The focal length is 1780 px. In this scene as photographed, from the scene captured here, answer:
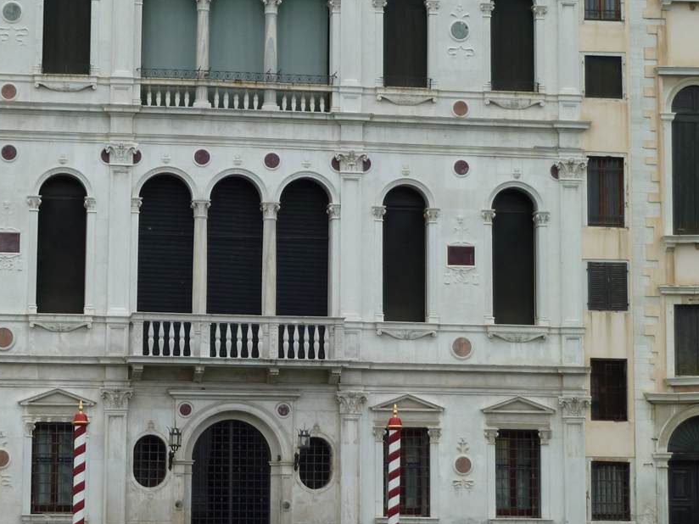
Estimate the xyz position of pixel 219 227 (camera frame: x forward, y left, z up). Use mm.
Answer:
(32546, 2385, 629)

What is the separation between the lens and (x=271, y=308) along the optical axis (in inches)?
1269

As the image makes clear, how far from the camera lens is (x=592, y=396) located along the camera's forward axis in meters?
33.1

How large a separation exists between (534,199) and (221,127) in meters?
6.00

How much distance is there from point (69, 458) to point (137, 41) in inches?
301

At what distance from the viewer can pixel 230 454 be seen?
106 feet

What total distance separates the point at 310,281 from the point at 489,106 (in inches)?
184

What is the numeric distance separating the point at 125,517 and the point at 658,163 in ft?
38.9

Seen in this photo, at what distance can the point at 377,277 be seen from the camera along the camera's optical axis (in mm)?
32717

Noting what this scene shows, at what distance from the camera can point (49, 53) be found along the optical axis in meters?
32.2

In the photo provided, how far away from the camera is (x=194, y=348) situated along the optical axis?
31.5 metres

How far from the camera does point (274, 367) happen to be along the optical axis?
31585 millimetres

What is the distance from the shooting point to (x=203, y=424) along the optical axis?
31927 millimetres

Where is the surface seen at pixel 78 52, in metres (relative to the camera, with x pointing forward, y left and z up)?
(32.24, 4.94, 3.81)

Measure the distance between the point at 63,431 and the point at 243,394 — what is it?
3287 millimetres

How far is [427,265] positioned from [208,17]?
6108 mm

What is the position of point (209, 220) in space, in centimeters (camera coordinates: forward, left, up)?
(3251, 255, 75)

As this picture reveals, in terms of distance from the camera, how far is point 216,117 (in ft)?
106
